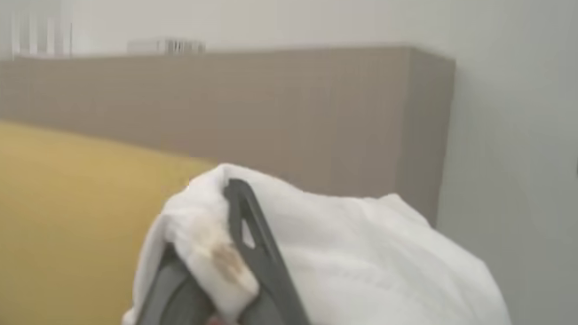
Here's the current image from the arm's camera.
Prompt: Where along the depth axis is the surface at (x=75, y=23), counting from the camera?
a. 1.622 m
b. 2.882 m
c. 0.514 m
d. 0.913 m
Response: a. 1.622 m

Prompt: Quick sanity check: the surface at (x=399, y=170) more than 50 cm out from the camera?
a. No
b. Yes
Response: b. Yes

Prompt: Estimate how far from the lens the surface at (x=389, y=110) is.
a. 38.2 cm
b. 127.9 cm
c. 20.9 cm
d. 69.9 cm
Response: d. 69.9 cm

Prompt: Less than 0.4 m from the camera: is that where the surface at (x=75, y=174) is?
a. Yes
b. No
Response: b. No

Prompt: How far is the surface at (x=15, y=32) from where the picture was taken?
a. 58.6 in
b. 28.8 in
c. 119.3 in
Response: a. 58.6 in

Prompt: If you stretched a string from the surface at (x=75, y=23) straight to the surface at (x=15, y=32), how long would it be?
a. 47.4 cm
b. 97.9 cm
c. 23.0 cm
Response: c. 23.0 cm

